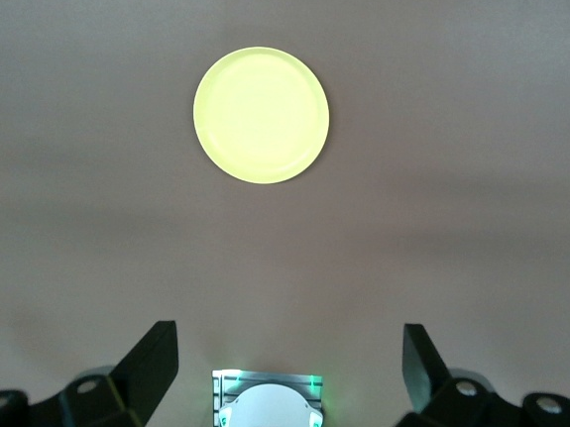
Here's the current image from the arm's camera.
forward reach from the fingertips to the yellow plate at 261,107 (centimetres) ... 39
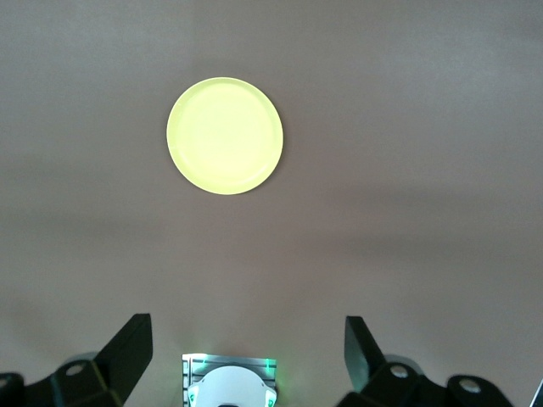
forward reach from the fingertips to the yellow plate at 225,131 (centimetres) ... 39
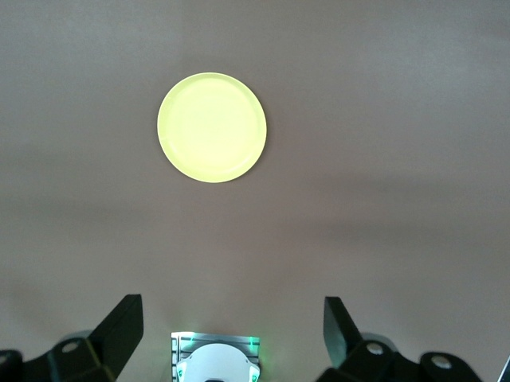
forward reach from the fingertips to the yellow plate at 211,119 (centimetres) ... 39
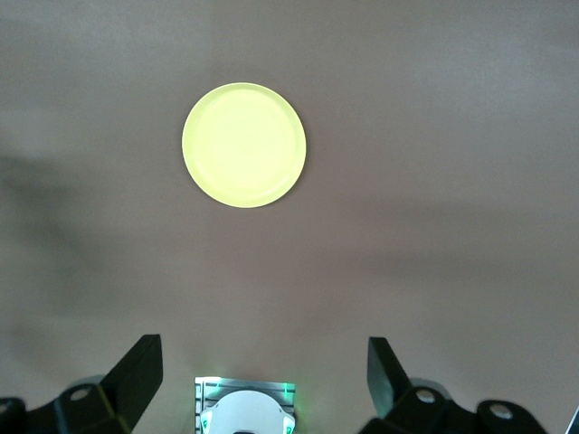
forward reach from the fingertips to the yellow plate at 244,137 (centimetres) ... 39
